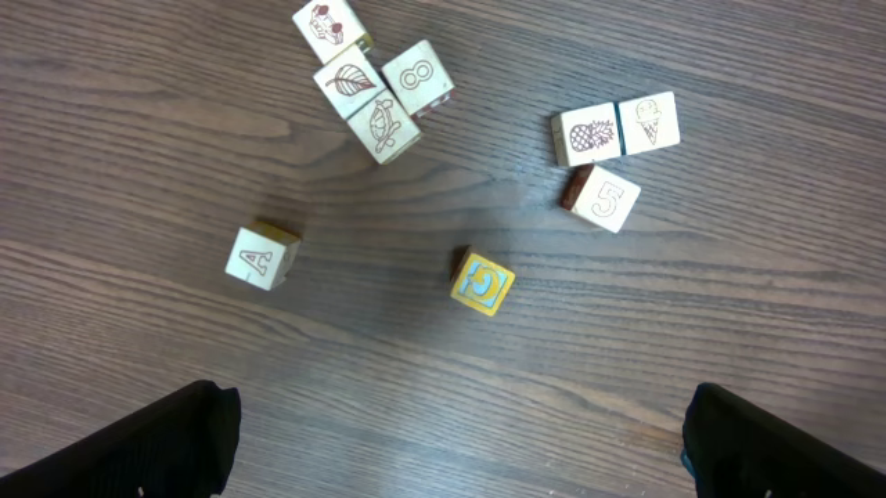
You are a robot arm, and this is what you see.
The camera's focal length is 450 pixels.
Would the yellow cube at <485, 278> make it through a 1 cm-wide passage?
No

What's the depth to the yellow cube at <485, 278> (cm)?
Approximately 26.5 cm

